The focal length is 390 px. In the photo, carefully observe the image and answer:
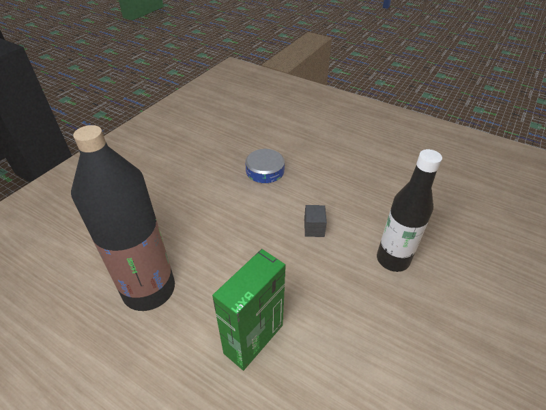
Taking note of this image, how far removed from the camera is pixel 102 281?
66.9cm

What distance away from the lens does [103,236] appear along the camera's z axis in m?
0.500

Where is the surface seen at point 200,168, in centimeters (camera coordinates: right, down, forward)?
(-16.1, -8.2, 88.1)

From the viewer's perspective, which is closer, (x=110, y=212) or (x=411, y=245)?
(x=110, y=212)

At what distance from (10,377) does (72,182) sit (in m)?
0.417

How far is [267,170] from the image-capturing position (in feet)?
2.699

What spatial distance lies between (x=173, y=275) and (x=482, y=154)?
2.451ft

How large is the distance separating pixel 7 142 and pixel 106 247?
57.24 inches

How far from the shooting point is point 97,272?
0.681 metres

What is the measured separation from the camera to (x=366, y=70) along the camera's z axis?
2581mm

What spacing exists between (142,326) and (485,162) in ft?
2.630

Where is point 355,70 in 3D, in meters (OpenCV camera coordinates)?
(0.541, -0.886, 2.587)

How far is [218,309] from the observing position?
19.01 inches

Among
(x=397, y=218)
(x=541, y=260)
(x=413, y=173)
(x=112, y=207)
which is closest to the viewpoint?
(x=112, y=207)

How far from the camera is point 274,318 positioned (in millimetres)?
563

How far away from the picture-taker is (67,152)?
70.95 inches

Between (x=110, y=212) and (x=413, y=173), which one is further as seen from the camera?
(x=413, y=173)

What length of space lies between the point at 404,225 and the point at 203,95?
72.3cm

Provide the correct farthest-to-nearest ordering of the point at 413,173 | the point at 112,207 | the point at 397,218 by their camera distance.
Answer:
the point at 397,218
the point at 413,173
the point at 112,207

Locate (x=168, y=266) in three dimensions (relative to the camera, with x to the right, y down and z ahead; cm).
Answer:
(-16.5, 9.7, 62.0)

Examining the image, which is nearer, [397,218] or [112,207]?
[112,207]

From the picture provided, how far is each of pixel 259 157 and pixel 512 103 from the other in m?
2.096

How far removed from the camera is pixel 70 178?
2.801 ft
